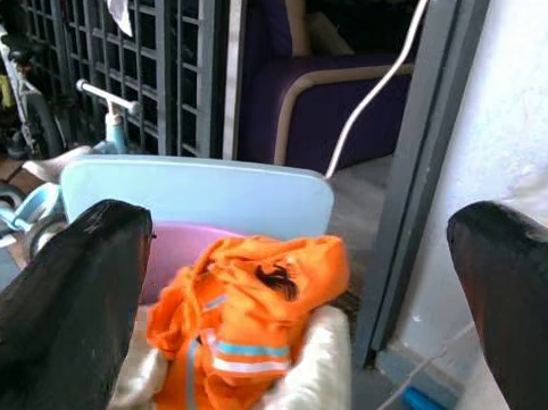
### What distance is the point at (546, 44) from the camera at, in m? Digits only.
0.704

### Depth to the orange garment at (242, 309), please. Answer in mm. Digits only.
427

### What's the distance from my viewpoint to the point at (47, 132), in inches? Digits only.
57.5

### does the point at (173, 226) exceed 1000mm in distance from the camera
No.

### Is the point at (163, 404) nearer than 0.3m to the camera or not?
No.

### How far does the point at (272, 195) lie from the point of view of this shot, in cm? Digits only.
60.9

